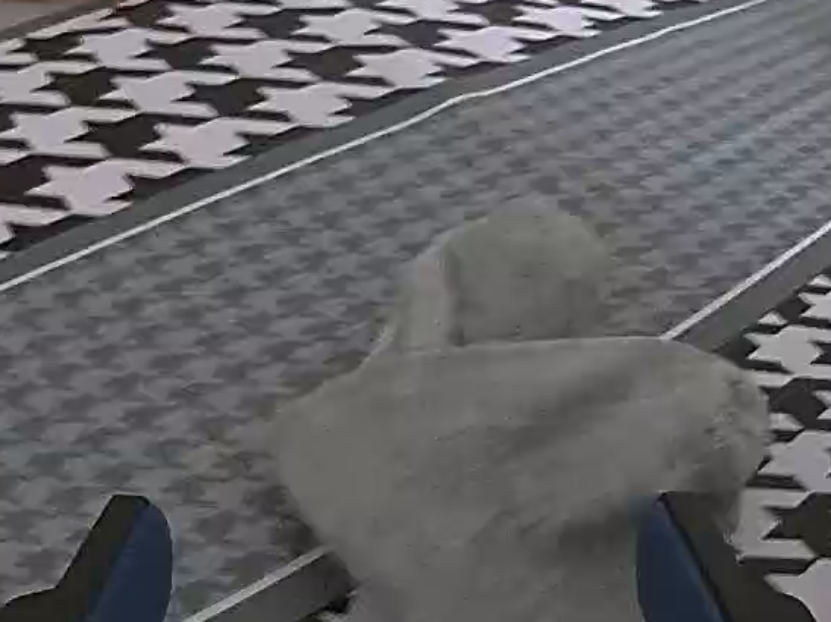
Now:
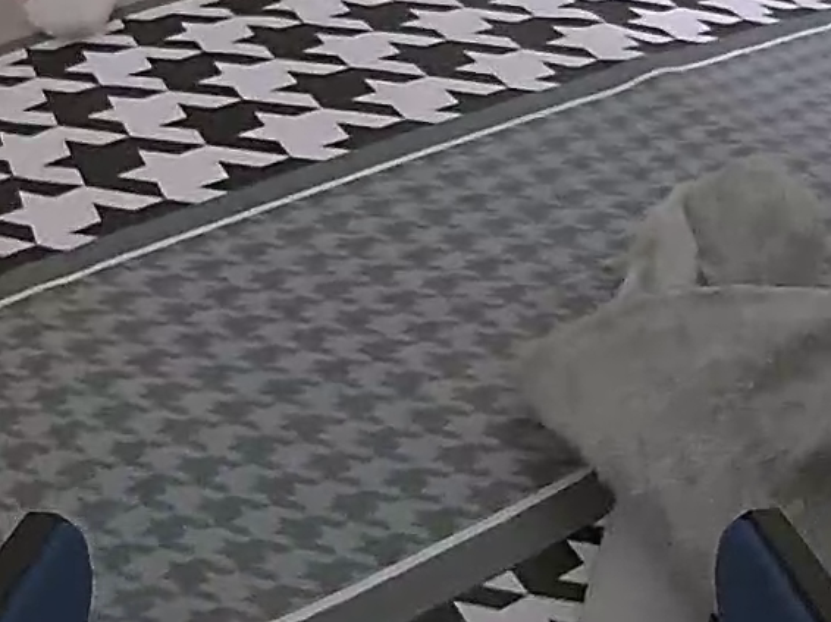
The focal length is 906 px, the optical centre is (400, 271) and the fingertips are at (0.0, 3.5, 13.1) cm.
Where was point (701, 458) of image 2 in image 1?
[439, 534]
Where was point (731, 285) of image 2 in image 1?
[488, 342]
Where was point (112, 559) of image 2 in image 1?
out of view
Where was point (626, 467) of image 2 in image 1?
[359, 546]
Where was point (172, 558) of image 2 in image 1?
out of view
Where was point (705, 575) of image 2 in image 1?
out of view
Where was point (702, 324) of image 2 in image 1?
[450, 388]
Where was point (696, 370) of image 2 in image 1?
[441, 438]
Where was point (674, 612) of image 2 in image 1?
out of view
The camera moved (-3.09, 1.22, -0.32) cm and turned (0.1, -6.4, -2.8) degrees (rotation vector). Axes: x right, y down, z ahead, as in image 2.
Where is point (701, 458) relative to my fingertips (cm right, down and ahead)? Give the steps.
Match in image 1: (439, 534)
Lens distortion: too large to triangulate
Depth by eye ≈ 15.0 cm
Right of the camera ≈ 5.3 cm
Down from the camera ≈ 3.3 cm
Offset = (right, down, depth) − fingertips = (5.3, 3.3, 15.0) − (0.0, 3.5, 13.1) = (5.3, -0.2, 1.9) cm
Between the fingers? no
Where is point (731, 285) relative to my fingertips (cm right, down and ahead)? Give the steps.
Match in image 1: (488, 342)
Lens distortion: too large to triangulate
Depth by eye ≈ 17.6 cm
Right of the camera ≈ 6.8 cm
Down from the camera ≈ 0.3 cm
Offset = (right, down, depth) − fingertips = (6.8, 0.3, 17.6) − (0.0, 3.5, 13.1) = (6.8, -3.2, 4.5) cm
Between the fingers? no
